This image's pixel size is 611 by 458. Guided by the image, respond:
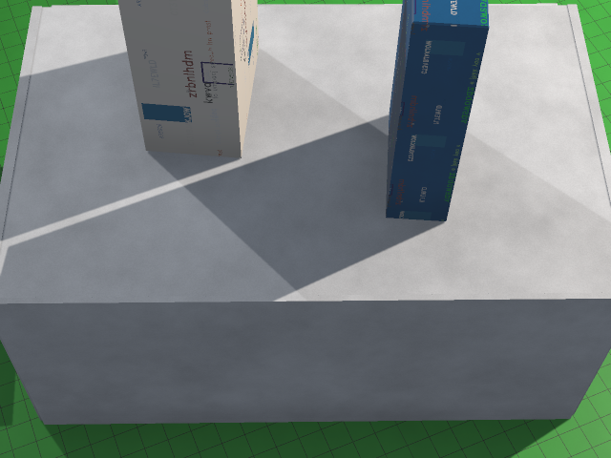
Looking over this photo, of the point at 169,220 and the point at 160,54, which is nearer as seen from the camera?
the point at 160,54

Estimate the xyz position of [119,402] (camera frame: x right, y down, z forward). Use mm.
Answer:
(-129, 120, 722)

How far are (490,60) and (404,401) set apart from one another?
0.24 m

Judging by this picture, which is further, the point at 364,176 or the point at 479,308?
the point at 364,176

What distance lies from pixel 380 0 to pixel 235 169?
39.7 cm

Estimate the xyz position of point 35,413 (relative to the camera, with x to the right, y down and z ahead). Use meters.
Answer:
(-0.196, 0.134, 0.757)

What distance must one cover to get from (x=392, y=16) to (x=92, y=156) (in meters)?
0.23

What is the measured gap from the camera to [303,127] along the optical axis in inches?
26.83

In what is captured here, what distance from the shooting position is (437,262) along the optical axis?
0.62 meters

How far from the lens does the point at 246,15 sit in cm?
63.0

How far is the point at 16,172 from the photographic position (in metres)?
0.66

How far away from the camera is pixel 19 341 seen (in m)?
0.65

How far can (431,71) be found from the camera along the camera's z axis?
530 mm

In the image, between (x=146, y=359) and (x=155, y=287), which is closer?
(x=155, y=287)

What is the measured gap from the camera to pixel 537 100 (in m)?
0.70

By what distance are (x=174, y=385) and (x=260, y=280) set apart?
130 millimetres

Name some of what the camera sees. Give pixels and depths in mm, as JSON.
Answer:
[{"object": "box", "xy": [431, 103], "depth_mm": 550}]

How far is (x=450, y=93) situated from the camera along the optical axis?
21.39 inches
